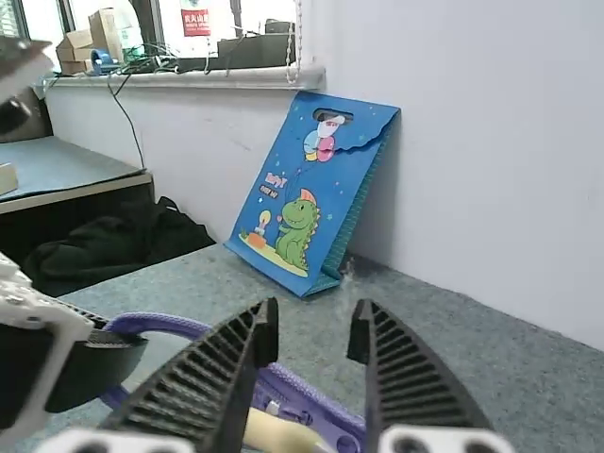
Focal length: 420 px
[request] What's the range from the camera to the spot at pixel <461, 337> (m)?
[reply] 0.453 m.
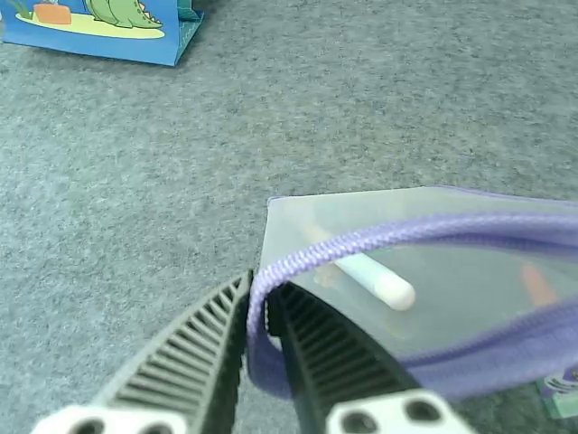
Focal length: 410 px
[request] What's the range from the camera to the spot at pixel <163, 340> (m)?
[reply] 0.101 m.
